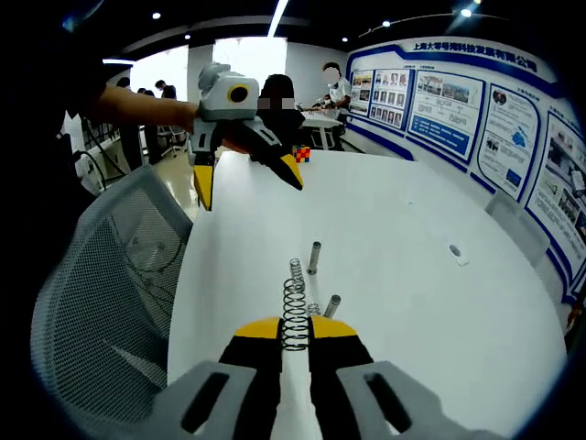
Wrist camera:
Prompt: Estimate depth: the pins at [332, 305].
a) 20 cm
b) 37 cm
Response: a) 20 cm

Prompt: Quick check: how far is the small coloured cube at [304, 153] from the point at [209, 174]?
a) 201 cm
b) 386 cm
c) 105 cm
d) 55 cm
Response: d) 55 cm

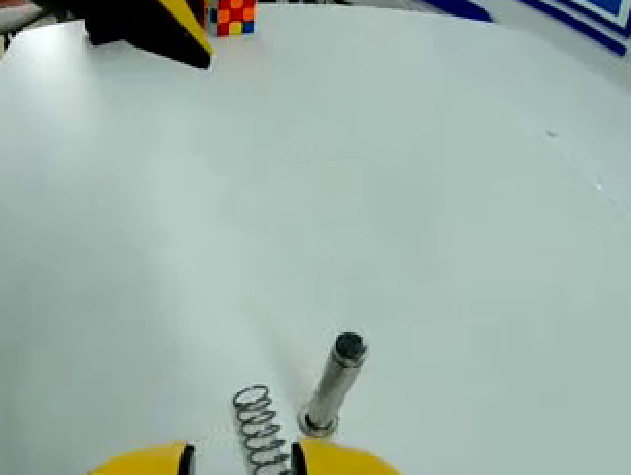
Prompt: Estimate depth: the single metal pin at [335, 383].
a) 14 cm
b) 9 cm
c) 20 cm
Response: a) 14 cm

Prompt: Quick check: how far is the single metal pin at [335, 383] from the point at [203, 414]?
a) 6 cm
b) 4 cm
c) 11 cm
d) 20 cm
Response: a) 6 cm

